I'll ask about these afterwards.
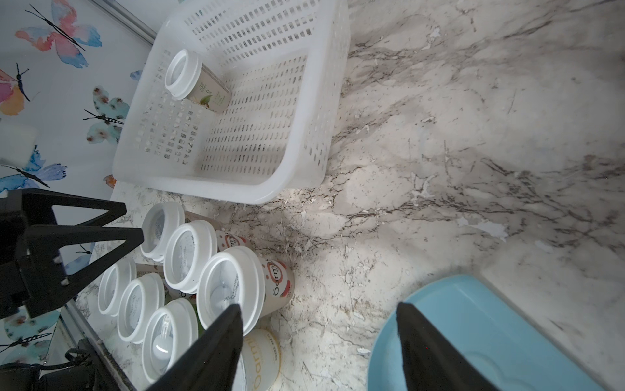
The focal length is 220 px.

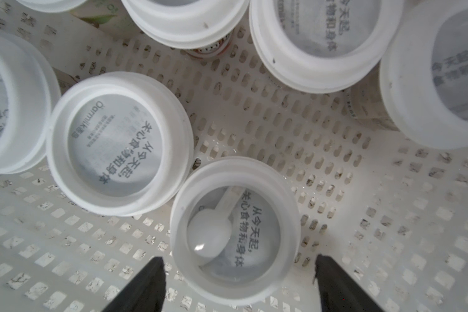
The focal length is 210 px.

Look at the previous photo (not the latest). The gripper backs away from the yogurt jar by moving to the right.
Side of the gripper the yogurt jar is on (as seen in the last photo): left
